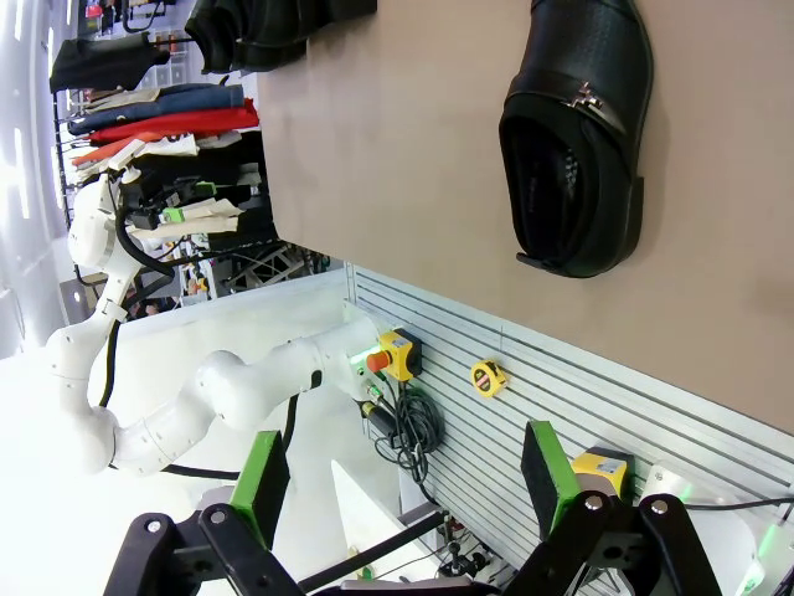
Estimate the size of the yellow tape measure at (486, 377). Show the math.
Real size ≈ 5.9 cm
Opposite edges: (474, 365), (499, 390)
Size in the image = √((499 − 474)² + (390 − 365)²) = 35 px
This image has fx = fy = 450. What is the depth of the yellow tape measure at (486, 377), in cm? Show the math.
Distance from the camera = focal length × real size / size in the image = 450 × 5.9 / 35 = 75.9 cm
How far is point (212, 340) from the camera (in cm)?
182.0
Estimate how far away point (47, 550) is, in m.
1.091
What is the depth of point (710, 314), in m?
0.279
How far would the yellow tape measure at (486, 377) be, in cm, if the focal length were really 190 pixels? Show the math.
Distance from the camera = focal length × real size / size in the image = 190 × 5.9 / 35 = 32.0 cm
